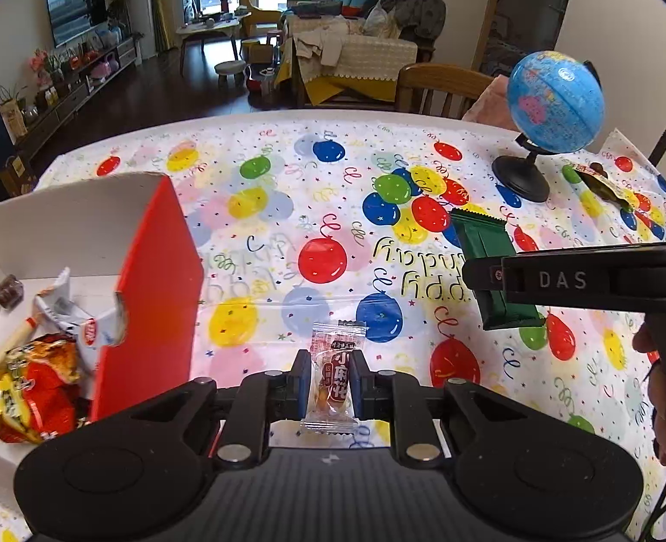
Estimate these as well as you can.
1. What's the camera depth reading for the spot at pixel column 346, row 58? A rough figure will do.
Measured from the camera, the spot at pixel column 346, row 58 is 1523 millimetres away.
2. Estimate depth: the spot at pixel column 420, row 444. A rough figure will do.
Relative to the camera, the spot at pixel column 420, row 444 sits at a depth of 60 millimetres.
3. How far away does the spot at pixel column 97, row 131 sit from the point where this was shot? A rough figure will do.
The spot at pixel column 97, row 131 lies at roughly 1873 millimetres from the camera.
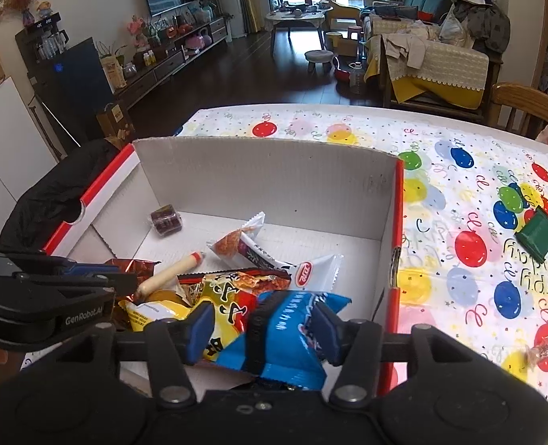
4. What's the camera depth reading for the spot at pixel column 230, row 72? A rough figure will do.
Measured from the camera, the spot at pixel column 230, row 72 is 2806 millimetres away.
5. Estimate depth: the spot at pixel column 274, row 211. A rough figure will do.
Relative to the camera, the spot at pixel column 274, row 211 sits at a depth of 316 millimetres.
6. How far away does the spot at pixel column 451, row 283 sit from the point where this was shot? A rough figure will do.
The spot at pixel column 451, row 283 lies at roughly 256 millimetres from the camera.
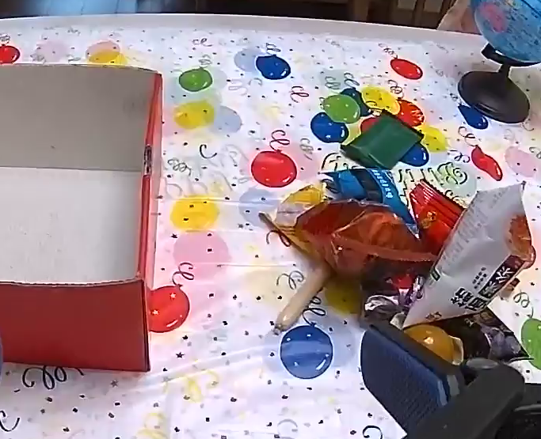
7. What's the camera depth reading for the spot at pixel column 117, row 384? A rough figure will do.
Measured from the camera, the spot at pixel column 117, row 384 is 382 millimetres away.
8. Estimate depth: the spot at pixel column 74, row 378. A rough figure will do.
Relative to the camera, the spot at pixel column 74, row 378 sits at a depth of 379 millimetres.
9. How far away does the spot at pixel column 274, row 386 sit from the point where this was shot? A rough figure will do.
The spot at pixel column 274, row 386 lies at roughly 401 millimetres from the camera.
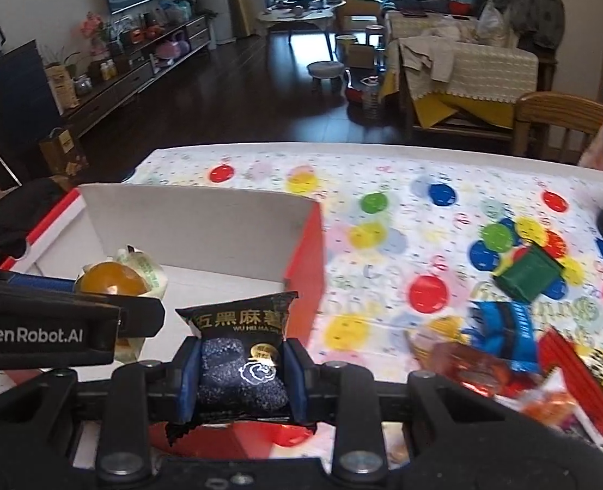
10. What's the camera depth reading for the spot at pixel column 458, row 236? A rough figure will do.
Measured from the camera, the spot at pixel column 458, row 236 is 455 millimetres away.
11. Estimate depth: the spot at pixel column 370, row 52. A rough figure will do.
Relative to the camera, the spot at pixel column 370, row 52 sits at a depth of 2756 millimetres.
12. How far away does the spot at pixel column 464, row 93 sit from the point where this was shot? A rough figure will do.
The spot at pixel column 464, row 93 lies at roughly 1786 millimetres from the camera.
